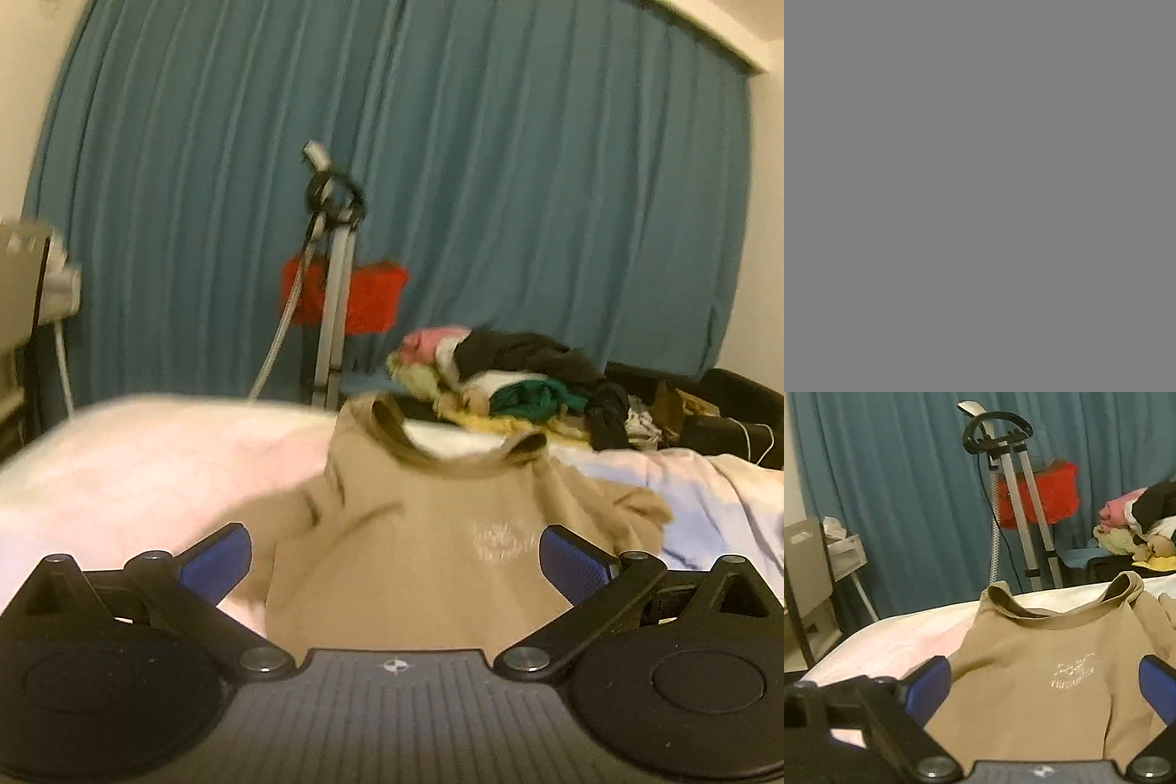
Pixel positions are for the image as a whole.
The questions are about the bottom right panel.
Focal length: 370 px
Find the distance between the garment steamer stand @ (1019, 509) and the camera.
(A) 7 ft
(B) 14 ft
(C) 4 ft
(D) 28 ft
C
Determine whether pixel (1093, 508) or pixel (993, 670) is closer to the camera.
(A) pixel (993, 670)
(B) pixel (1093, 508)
A
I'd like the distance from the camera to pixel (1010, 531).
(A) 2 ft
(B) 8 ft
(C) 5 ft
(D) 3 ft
C
